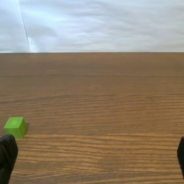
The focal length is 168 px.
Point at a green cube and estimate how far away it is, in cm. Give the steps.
Location: (16, 126)
Opposite edges: (15, 117), (15, 137)
Apparent size = 137 - 117 = 20 px
Physical size ≈ 3.6 cm
Depth = focal length × physical size / apparent size = 168 × 3.6 / 20 = 30.2 cm
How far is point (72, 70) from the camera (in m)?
0.505
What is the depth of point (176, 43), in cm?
60.0
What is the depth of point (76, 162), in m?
0.261
